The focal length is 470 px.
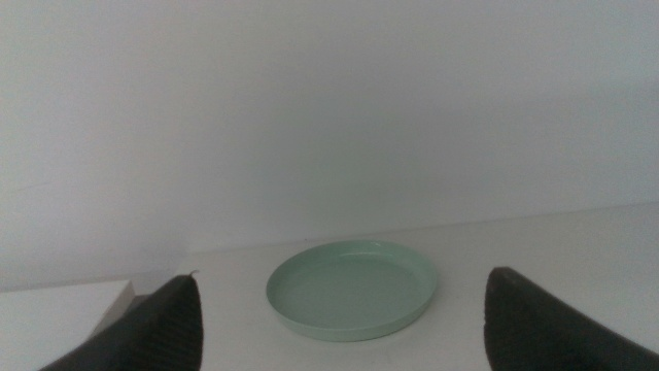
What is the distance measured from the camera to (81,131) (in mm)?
611

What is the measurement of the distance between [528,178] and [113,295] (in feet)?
1.875

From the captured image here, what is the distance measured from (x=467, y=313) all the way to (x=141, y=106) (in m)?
0.464

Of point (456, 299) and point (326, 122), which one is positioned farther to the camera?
point (326, 122)

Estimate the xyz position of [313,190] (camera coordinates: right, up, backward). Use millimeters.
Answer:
(-22, -6, -651)

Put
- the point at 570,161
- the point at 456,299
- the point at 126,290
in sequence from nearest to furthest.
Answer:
the point at 456,299 < the point at 126,290 < the point at 570,161

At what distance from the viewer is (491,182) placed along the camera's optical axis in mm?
661

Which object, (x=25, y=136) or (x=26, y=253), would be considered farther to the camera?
(x=26, y=253)

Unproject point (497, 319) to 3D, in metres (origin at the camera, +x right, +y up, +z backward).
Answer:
(0.040, -0.032, -0.111)

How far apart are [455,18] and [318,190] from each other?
0.284 m

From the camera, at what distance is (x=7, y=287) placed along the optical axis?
684 mm

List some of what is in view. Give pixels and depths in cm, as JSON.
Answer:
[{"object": "green bowl", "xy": [353, 288], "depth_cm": 53.3}]

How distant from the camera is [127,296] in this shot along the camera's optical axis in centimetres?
59.1

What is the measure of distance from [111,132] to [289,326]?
35.3 centimetres

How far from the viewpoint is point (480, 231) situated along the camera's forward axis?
0.642 metres

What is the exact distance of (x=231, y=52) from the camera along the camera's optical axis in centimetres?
58.3

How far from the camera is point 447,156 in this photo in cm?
64.5

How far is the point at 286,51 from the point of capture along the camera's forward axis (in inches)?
23.12
